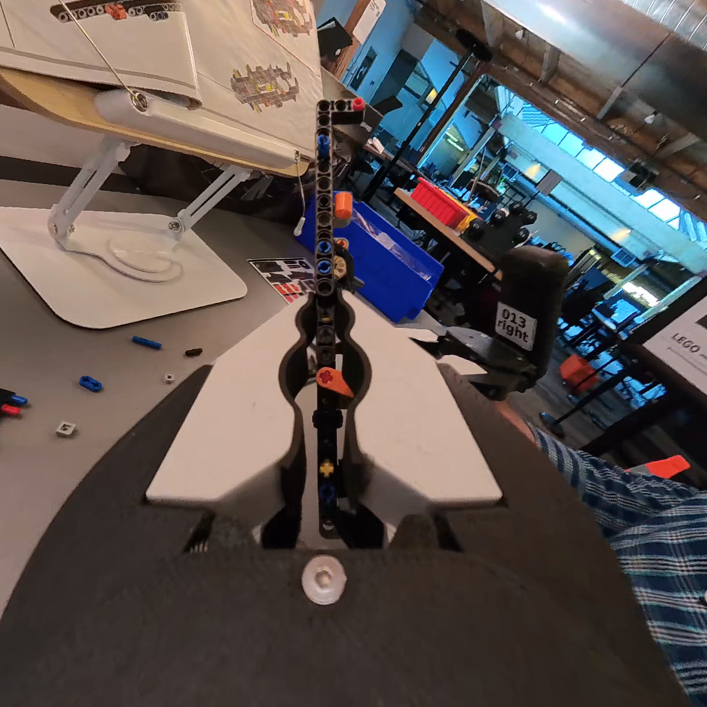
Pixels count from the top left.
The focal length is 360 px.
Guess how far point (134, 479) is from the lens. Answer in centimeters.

~6.5 centimetres

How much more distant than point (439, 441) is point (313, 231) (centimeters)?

~59.1 centimetres

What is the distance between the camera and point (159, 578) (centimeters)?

~4.9 centimetres

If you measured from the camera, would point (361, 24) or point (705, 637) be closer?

Point (705, 637)

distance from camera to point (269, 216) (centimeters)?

~66.7 centimetres

